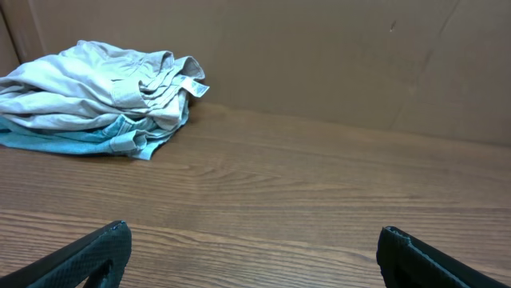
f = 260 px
Please estimate how far the cloth at (94, 99) lies ahead of the gripper tips along its pointing axis. About 11.5 in.
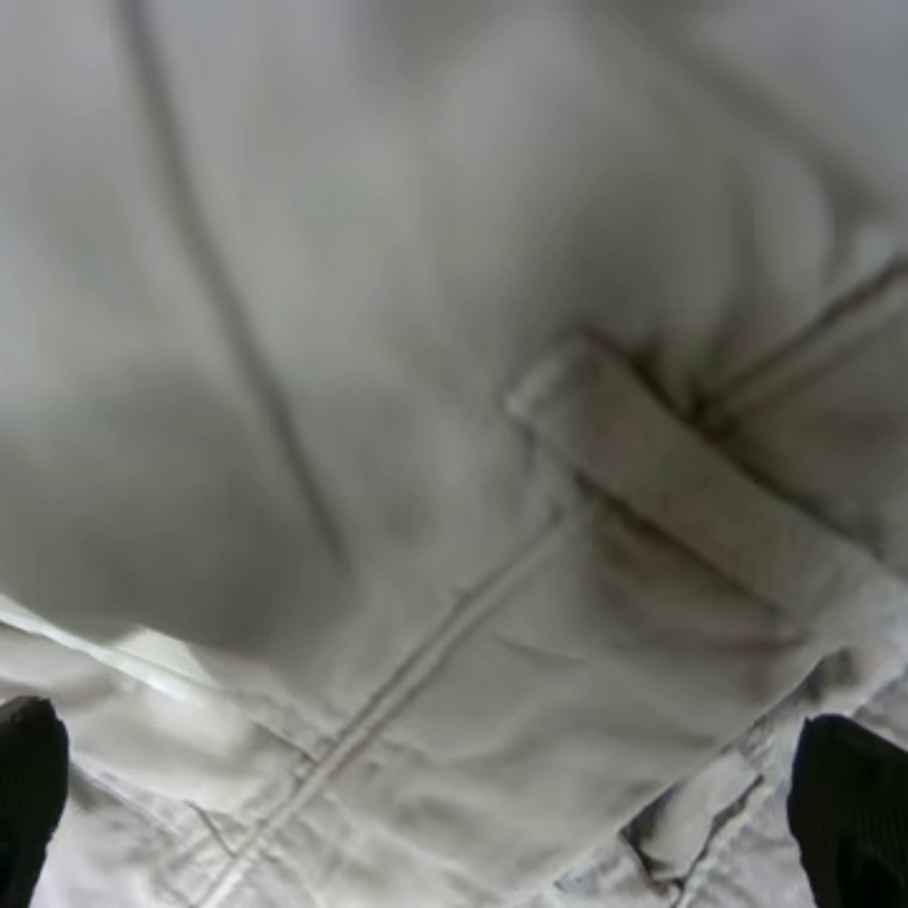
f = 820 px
Please estimate how far the cloth at (440, 394) lies ahead of the gripper tips along its pointing axis. About 1.3 in.
